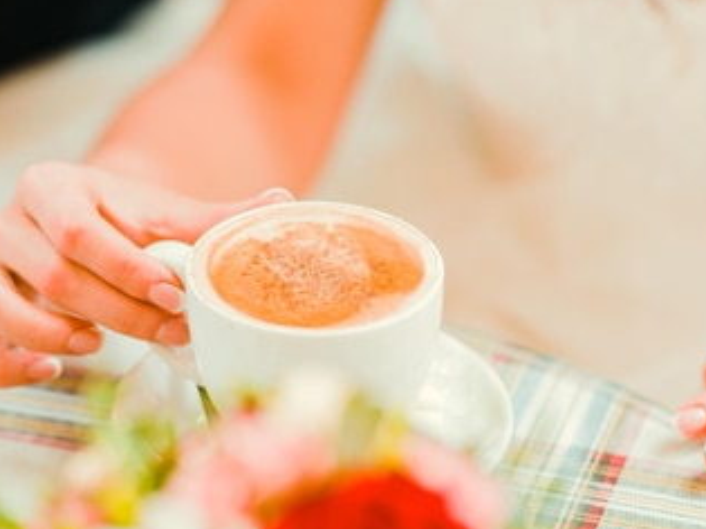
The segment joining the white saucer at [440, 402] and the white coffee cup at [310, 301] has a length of eleven centimetres.
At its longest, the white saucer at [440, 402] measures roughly sixteen centimetres.
